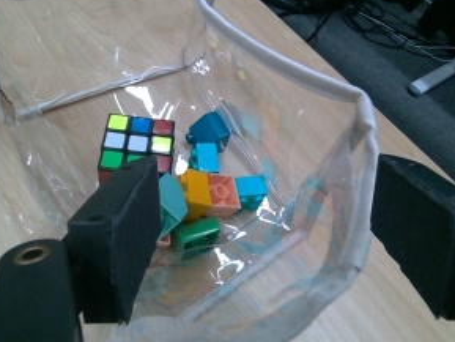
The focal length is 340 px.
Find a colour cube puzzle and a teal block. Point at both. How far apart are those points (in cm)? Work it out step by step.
Colour cube puzzle: at (139, 137), depth ≈ 28.1 cm
Teal block: at (172, 193), depth ≈ 25.4 cm
Difference across the image ≈ 5.3 cm
Depth difference = 28.1 − 25.4 = 2.7 cm
Distance = √(difference across the image² + depth difference²) = √(5.3² + 2.7²) = 5.9 cm
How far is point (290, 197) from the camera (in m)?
0.35
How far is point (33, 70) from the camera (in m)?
0.36
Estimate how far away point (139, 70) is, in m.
0.40
